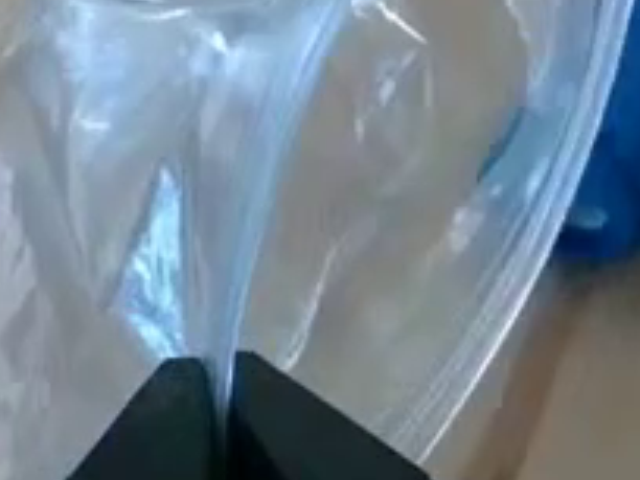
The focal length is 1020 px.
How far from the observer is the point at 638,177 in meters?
0.23

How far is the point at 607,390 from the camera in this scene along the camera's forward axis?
22.9 cm

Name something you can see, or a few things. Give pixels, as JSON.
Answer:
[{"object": "clear plastic bag", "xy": [321, 127]}]

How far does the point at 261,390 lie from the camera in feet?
0.31

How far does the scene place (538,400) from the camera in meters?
0.23

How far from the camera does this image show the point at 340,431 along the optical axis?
3.40 inches
